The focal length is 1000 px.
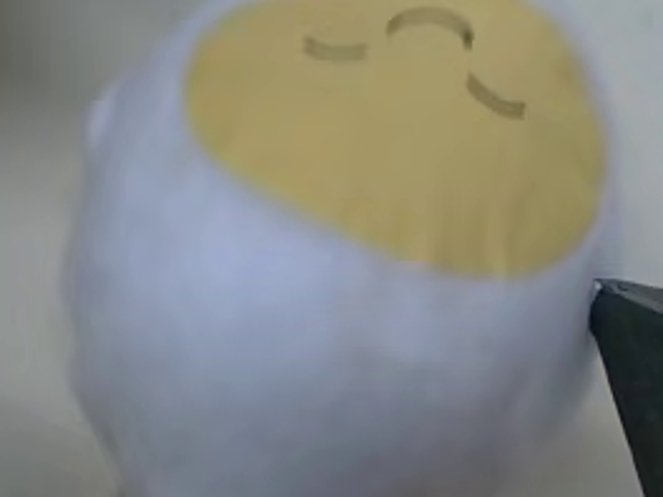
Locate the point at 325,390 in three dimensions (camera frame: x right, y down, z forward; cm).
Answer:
(-0.1, 1.2, 8.7)

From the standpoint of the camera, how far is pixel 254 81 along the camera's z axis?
103 mm

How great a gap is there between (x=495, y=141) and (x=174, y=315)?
38 millimetres

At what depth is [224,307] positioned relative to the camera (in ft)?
0.287

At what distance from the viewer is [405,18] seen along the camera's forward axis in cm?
11.3

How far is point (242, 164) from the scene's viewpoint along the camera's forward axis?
9.4 cm

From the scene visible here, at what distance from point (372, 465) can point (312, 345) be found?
0.040 feet

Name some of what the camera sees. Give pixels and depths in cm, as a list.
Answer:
- egg [350, 282]: 8.8 cm

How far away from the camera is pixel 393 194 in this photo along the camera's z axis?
0.095 metres

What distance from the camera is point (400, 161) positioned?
3.85 inches

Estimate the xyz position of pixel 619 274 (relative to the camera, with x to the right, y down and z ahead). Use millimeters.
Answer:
(40, 4, 151)

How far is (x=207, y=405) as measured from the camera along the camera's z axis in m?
0.088

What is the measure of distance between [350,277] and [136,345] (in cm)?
2.1

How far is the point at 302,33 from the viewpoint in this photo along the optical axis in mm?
110
